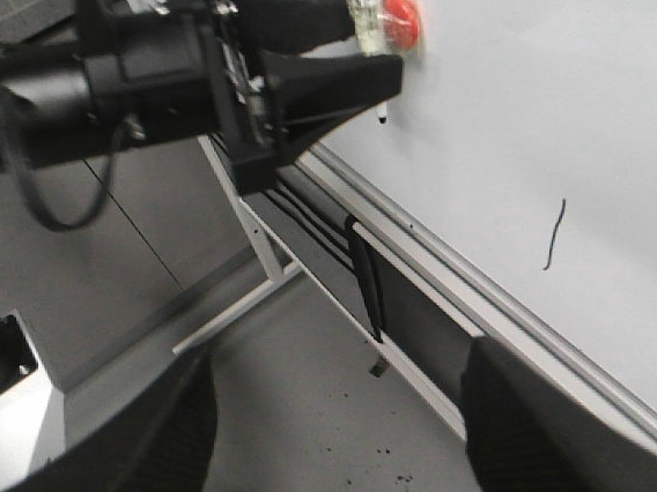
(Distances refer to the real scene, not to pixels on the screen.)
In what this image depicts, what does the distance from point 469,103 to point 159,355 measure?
50.66 inches

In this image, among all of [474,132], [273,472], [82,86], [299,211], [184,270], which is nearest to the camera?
[82,86]

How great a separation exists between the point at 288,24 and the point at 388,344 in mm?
598

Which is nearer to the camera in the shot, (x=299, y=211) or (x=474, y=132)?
(x=474, y=132)

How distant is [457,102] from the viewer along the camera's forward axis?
30.2cm

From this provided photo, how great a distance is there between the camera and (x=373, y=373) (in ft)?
4.28

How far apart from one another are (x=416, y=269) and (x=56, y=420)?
0.36m

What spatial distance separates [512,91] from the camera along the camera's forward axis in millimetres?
262

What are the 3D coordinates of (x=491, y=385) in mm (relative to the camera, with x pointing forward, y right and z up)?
(97, 28, -24)

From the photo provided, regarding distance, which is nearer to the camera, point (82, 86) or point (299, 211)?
point (82, 86)

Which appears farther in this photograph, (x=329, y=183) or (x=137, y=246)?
(x=137, y=246)

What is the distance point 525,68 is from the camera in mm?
246

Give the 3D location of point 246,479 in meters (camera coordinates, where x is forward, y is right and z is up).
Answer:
(1.218, -0.171, -0.491)

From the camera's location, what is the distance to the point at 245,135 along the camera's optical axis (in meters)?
0.23

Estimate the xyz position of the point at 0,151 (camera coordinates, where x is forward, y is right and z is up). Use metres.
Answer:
(0.245, -0.139, 0.040)

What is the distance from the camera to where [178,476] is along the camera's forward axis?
91mm

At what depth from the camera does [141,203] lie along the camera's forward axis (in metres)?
1.18

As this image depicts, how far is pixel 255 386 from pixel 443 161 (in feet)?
3.57

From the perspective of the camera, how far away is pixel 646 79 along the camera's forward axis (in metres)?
0.20

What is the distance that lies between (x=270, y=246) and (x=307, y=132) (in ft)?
3.46

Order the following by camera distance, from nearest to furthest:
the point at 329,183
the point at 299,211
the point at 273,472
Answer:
the point at 329,183 → the point at 299,211 → the point at 273,472

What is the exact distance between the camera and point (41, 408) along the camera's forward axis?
1.718 ft

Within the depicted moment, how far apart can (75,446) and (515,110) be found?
24.4cm
